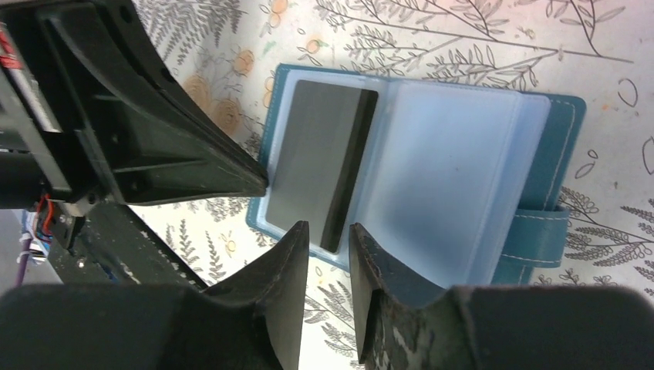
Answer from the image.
Query: Does the end effector need a leftward or rightward shift to align with the blue folding card holder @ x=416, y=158?
Result: Right.
Query: In the approach direction, what's the distance between the fingertips and the blue folding card holder?
Result: ~24 millimetres.
